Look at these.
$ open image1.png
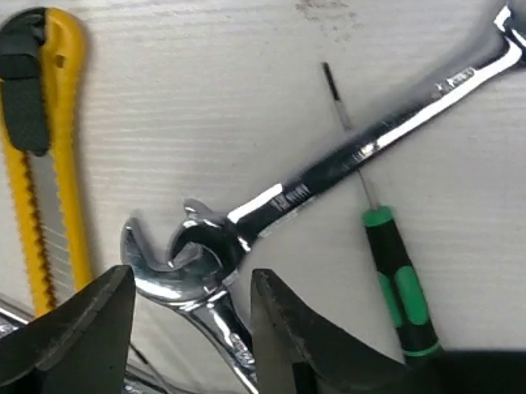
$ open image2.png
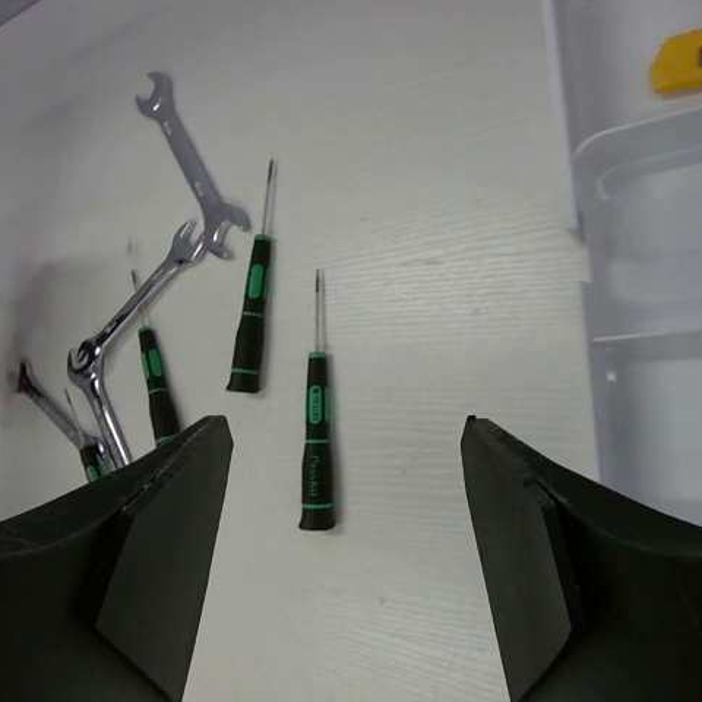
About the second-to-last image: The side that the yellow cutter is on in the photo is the left.
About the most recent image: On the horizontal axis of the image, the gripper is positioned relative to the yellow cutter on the left.
